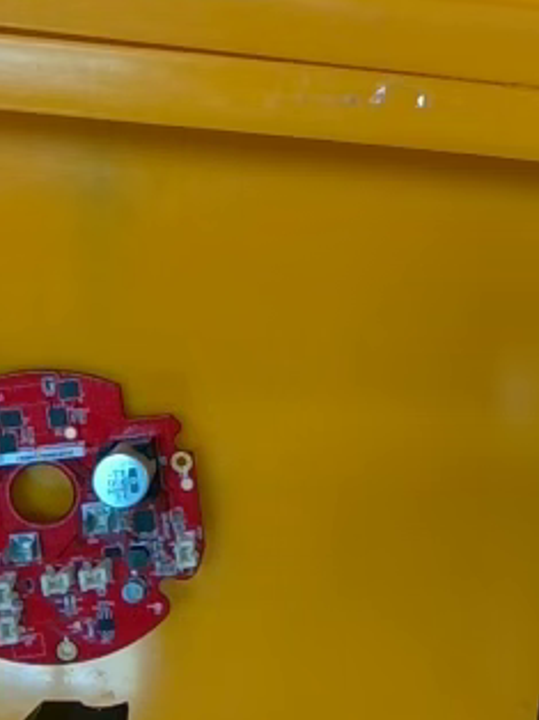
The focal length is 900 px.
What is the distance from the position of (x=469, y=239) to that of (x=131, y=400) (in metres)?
0.111

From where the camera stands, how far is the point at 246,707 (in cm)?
31.2

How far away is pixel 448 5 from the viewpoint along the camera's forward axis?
0.181 meters

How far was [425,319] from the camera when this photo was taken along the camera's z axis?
26.7cm

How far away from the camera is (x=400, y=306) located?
0.870ft

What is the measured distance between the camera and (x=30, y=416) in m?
0.272

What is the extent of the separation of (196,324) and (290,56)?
0.102m

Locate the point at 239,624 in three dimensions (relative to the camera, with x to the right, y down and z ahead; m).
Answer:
(-0.009, 0.086, 0.302)

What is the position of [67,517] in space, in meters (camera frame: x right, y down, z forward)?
(-0.059, 0.046, 0.276)

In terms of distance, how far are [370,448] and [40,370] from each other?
0.334 ft

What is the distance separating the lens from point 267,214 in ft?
0.841

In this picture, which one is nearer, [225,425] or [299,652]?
[225,425]

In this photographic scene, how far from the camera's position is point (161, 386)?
0.898 feet

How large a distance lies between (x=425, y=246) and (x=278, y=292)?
4.5 cm

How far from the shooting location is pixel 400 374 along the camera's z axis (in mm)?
272

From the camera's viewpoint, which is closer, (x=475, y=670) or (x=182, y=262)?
(x=182, y=262)

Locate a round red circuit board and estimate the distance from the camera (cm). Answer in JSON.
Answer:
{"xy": [42, 517], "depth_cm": 28.0}

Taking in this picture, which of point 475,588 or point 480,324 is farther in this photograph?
point 475,588
